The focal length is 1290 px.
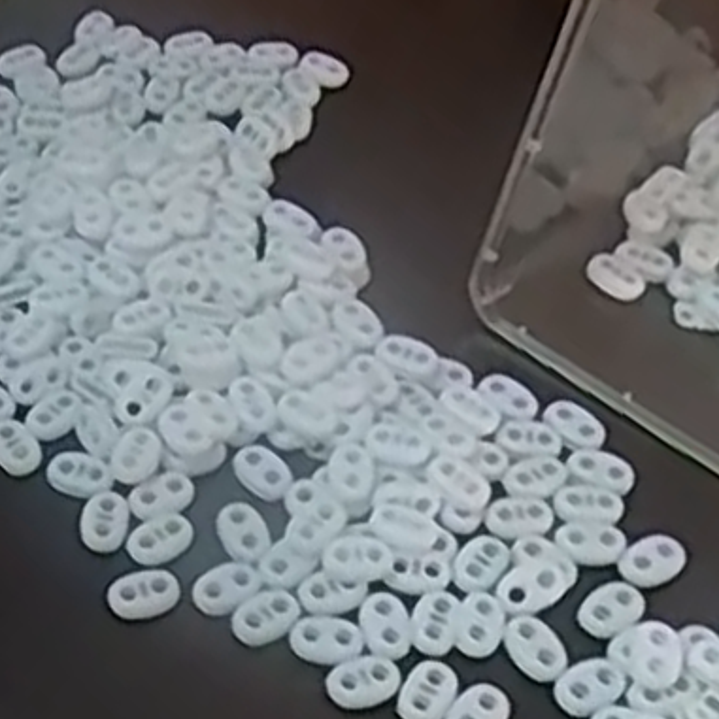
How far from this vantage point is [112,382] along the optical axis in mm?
450

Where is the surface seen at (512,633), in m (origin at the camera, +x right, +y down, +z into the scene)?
(0.048, 0.086, 0.407)

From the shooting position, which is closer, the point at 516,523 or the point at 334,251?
the point at 516,523

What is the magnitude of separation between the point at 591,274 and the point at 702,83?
4.31 inches

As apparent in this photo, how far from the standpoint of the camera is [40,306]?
46.9cm

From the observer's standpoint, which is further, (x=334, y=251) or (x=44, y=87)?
(x=44, y=87)

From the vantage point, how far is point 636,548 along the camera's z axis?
0.436 metres

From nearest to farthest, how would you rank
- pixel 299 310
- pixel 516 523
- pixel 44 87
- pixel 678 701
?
pixel 678 701 < pixel 516 523 < pixel 299 310 < pixel 44 87

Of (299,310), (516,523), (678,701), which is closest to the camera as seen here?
(678,701)

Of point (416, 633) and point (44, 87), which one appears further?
point (44, 87)

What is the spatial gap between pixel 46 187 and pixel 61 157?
18 millimetres

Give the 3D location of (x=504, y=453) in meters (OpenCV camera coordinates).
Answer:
(0.049, 0.033, 0.454)

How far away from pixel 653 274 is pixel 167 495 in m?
0.215

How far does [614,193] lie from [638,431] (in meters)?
0.116

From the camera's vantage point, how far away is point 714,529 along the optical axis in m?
0.445

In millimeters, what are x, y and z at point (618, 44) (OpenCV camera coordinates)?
(109, -134, 602)

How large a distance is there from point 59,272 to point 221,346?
0.072m

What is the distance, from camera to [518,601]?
41.5 cm

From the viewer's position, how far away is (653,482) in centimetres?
45.7

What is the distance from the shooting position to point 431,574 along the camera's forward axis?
416 millimetres

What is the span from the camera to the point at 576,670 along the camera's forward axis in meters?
0.400

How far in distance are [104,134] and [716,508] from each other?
27.7 cm

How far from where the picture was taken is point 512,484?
44.7 cm
